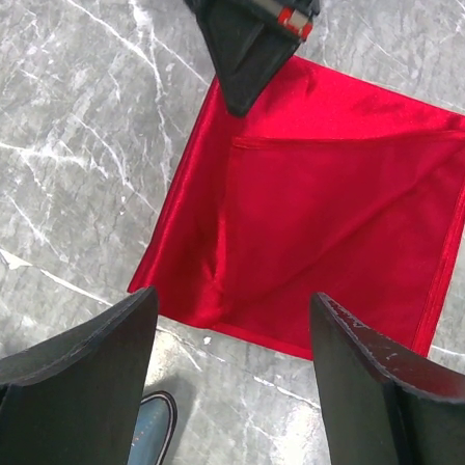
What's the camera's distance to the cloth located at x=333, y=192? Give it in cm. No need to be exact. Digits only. 33
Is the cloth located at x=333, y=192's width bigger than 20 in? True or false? False.
